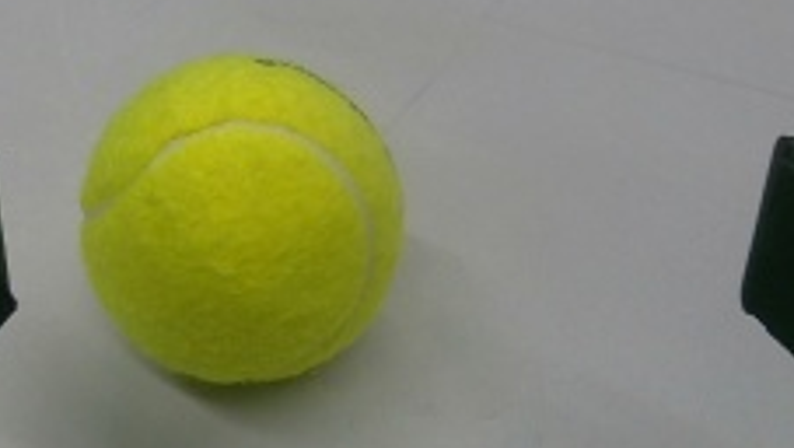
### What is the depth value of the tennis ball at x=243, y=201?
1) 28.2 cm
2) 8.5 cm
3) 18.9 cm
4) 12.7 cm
4

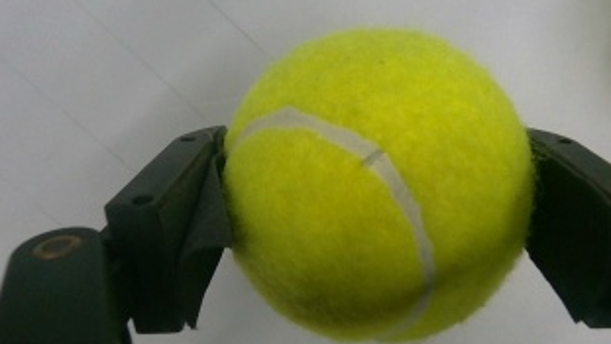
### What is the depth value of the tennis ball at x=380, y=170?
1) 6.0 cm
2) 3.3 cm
1

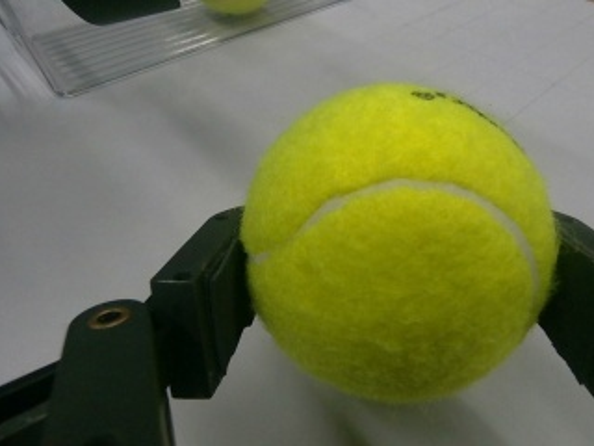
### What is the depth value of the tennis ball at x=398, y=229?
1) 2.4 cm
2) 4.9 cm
2

